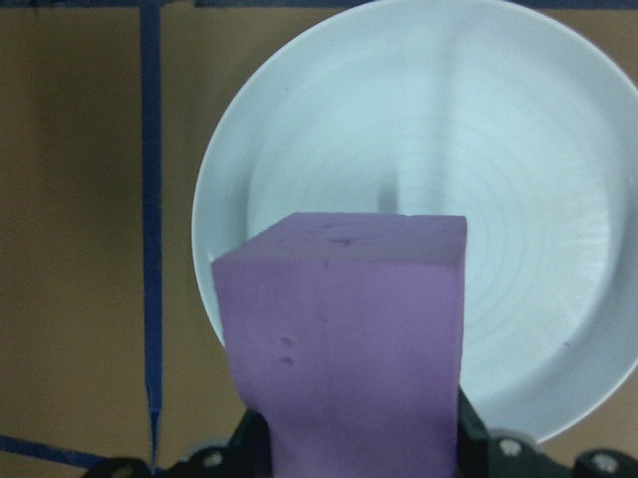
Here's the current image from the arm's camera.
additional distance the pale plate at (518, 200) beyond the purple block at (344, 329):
7 centimeters
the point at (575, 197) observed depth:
18 centimeters
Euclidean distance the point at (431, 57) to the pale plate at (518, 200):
7 centimeters
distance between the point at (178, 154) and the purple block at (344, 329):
14 centimeters
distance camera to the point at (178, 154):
21 centimeters
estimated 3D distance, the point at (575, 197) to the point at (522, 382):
8 centimeters
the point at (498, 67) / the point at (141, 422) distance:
24 centimeters
